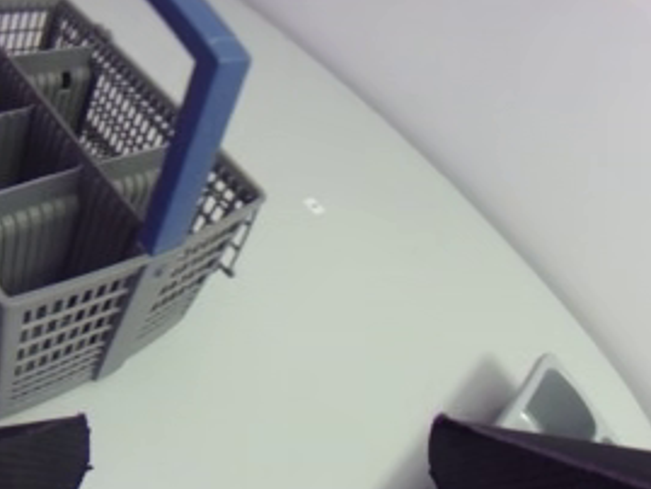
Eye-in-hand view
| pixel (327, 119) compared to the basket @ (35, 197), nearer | basket @ (35, 197) |
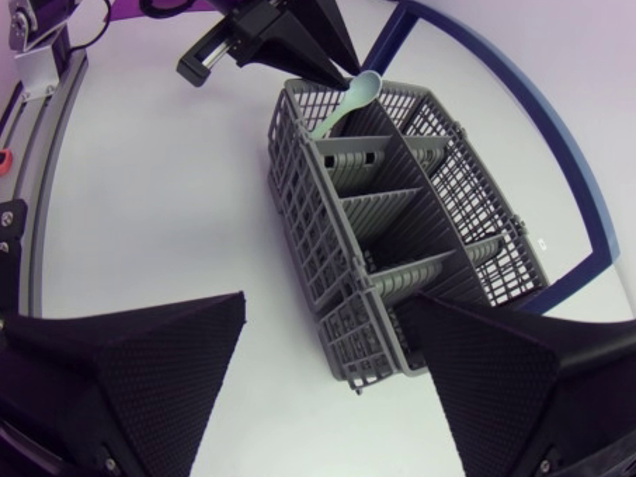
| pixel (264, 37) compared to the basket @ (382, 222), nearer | pixel (264, 37) |
